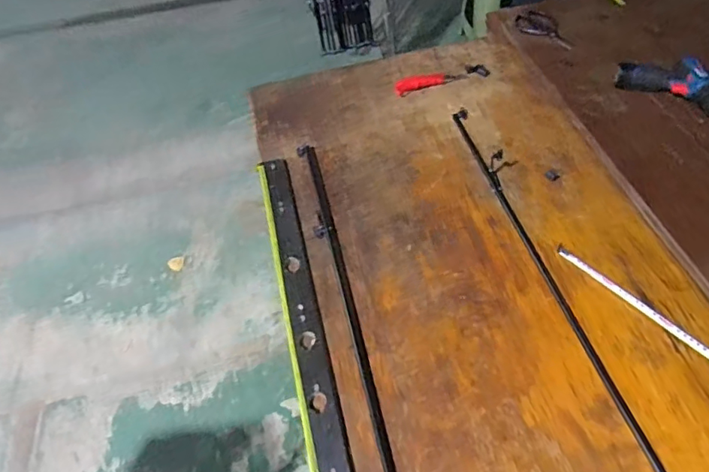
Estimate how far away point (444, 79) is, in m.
1.15
